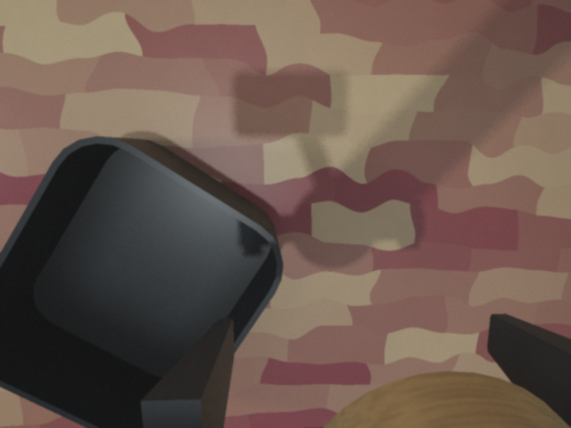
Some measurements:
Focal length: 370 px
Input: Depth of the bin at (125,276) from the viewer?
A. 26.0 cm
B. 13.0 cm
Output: A. 26.0 cm
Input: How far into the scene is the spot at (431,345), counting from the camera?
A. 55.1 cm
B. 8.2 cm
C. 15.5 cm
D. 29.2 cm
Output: D. 29.2 cm
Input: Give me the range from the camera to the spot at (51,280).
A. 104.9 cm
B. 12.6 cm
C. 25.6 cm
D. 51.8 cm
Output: C. 25.6 cm
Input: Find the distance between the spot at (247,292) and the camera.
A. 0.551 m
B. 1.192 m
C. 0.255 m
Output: C. 0.255 m
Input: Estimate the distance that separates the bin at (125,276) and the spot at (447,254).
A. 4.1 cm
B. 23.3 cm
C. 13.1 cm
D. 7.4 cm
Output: B. 23.3 cm
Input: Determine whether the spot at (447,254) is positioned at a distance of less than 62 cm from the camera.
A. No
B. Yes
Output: B. Yes
